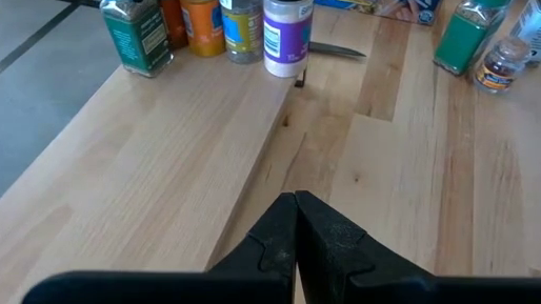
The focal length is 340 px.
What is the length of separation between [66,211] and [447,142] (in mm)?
379

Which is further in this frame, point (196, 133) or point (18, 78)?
point (18, 78)

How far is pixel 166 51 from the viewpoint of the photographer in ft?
1.221

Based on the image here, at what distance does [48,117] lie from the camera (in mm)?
1444

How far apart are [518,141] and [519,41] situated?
11.1 centimetres

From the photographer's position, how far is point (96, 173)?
0.988 feet

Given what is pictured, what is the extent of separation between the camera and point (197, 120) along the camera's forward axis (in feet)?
1.104

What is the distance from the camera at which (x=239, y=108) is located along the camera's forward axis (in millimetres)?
345

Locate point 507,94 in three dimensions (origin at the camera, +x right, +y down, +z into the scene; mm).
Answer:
(285, -70, 415)

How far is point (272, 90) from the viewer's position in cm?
35.9

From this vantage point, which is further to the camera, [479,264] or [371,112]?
[371,112]

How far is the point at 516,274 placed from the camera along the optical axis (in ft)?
0.958

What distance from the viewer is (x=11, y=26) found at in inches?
72.10

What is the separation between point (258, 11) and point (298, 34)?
0.048m

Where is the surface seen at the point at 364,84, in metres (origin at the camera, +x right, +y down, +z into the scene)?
(0.116, -0.084, 0.426)

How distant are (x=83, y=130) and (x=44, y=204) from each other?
81 mm

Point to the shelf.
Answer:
[131, 165]

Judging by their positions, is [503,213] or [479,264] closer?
[479,264]
